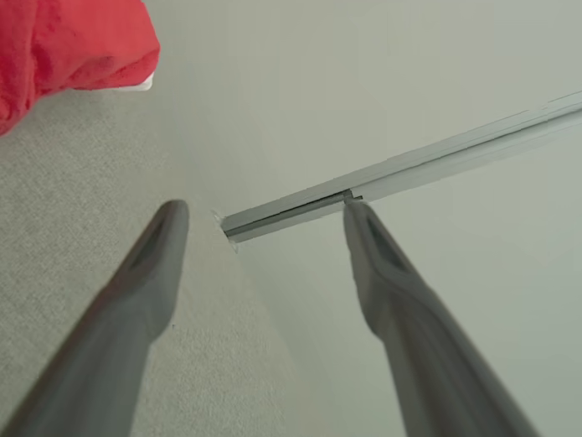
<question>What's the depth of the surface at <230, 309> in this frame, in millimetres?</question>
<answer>398</answer>
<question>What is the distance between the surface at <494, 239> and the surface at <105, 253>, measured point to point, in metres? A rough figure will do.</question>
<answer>0.73</answer>
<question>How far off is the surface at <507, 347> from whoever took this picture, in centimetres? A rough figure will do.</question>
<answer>92</answer>
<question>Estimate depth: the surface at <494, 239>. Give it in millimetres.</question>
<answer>784</answer>
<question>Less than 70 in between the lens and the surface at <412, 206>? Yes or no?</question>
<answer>yes</answer>
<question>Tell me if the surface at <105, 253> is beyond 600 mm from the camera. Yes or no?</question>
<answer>no</answer>
